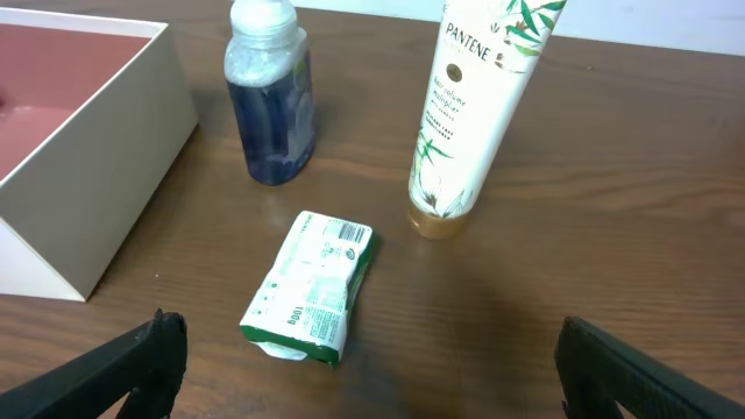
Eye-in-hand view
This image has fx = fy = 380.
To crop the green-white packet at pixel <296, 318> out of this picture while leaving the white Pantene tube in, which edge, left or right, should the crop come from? Left.
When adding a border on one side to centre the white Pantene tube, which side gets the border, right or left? Right.
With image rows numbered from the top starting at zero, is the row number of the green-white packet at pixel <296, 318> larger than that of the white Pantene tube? Yes.
